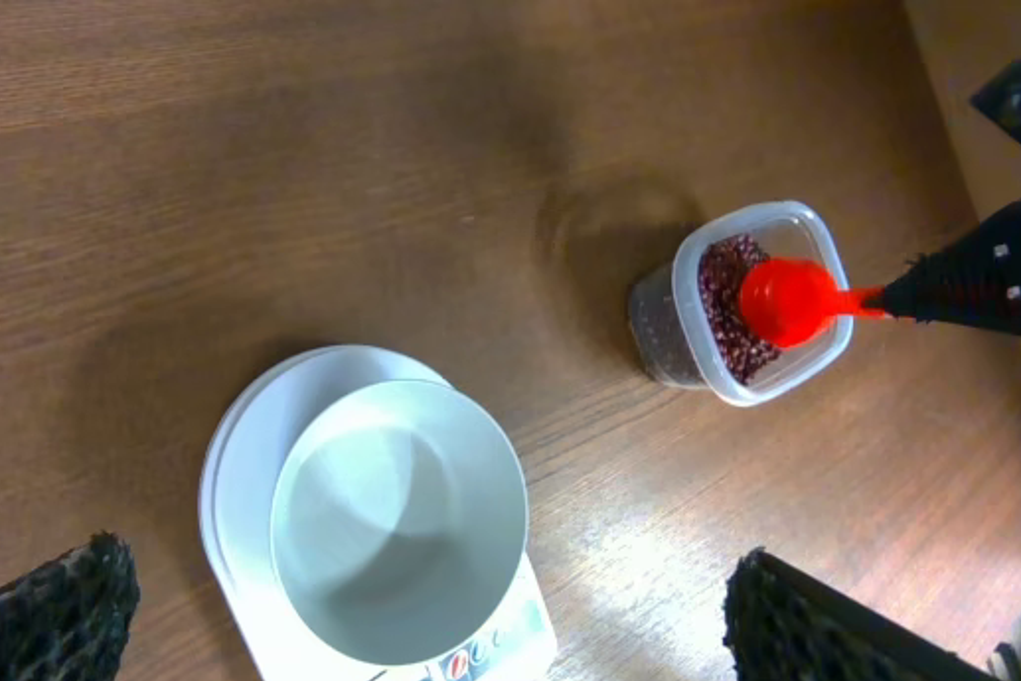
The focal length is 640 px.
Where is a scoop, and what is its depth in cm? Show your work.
Pixel: (783, 297)
Edges: (791, 259), (819, 333)
Apparent size = √((819 − 791)² + (333 − 259)²) = 79 px
True size ≈ 5.2 cm
Distance from the camera = focal length × true size / apparent size = 640 × 5.2 / 79 = 42.1 cm
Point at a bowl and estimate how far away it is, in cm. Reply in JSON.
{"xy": [399, 522], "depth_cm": 31.9}
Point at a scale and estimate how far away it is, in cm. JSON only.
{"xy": [249, 427], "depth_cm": 29.4}
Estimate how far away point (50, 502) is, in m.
0.287
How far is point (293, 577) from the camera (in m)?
0.282
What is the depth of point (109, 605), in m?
0.094
